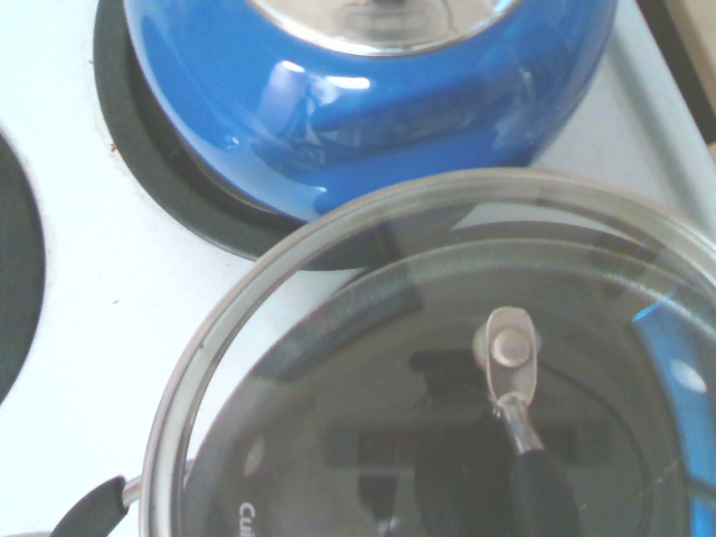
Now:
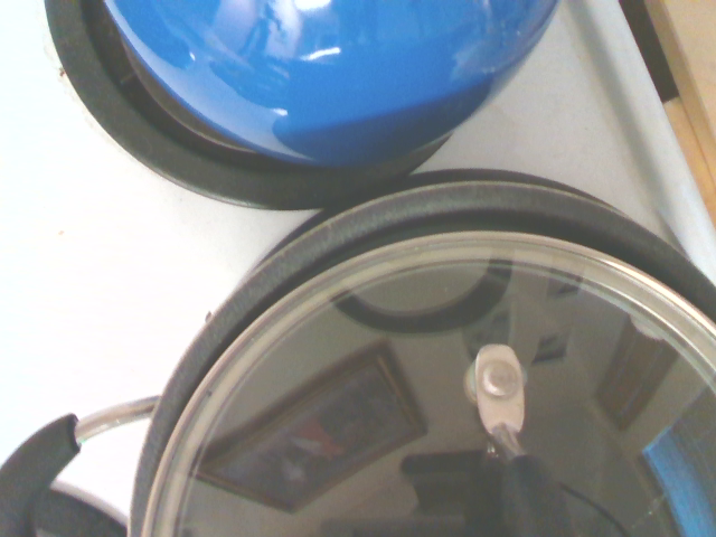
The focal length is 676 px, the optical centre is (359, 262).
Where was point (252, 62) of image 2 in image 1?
[292, 143]
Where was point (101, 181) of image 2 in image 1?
[152, 251]
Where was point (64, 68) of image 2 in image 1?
[115, 144]
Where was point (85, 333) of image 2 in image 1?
[139, 400]
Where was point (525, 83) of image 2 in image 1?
[566, 134]
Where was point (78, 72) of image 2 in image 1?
[129, 147]
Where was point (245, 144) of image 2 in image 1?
[289, 215]
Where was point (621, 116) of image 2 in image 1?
[668, 162]
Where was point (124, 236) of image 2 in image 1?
[175, 303]
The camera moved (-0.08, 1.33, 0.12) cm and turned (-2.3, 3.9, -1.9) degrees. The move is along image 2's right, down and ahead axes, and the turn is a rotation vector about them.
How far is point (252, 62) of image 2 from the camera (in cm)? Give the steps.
Match in image 1: (292, 143)
Lens distortion: small
Without the rotation = (292, 143) rotated by (2.3, -3.9, 1.9) degrees = (249, 111)
Shift in y = 111 − 62 = 49 px
Pixels from centre = 111 − 262 = -151 px
Depth = (focal length × move down − pixels from centre × move ahead) / shift = (676 × 1.33 − (-151) × 0.12) / 49 = (899.08 − (-18.12)) / 49 = 917.2 / 49 = 18.7 cm
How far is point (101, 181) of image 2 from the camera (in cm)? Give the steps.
Match in image 1: (152, 251)
Lens distortion: small
Without the rotation = (152, 251) rotated by (2.3, -3.9, 1.9) degrees = (101, 215)
Shift in y = 215 − 181 = 34 px
Pixels from centre = 215 − 262 = -47 px
Depth = (focal length × move down − pixels from centre × move ahead) / shift = (676 × 1.33 − (-47) × 0.12) / 34 = (899.08 − (-5.64)) / 34 = 904.72 / 34 = 26.6 cm
